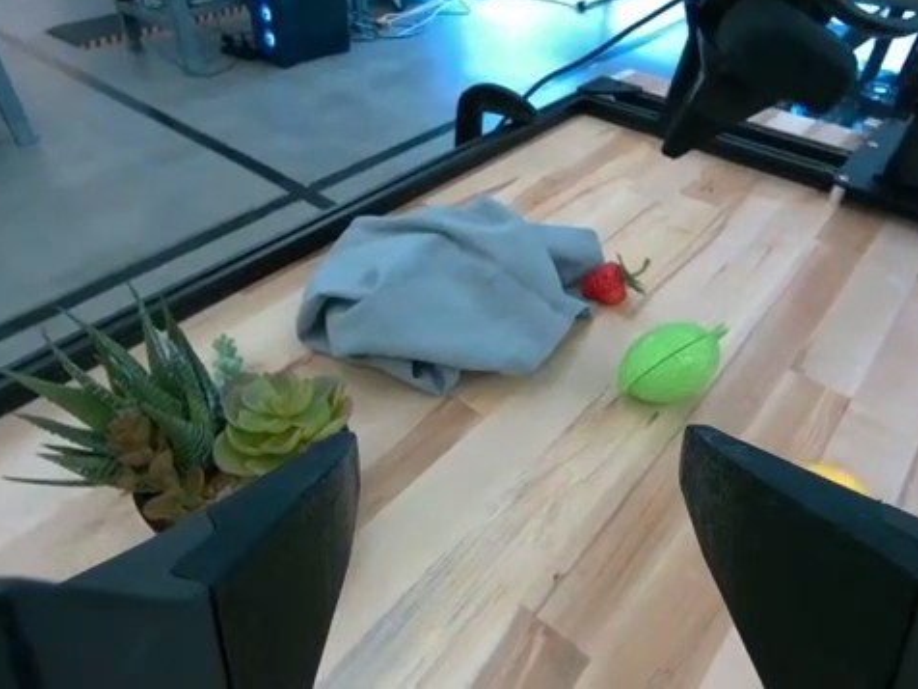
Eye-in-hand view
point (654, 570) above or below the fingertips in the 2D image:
below
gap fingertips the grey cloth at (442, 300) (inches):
12
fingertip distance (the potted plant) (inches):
8
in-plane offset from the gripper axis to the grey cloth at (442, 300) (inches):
1 to the left, then 2 down
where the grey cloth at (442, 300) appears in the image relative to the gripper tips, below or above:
above
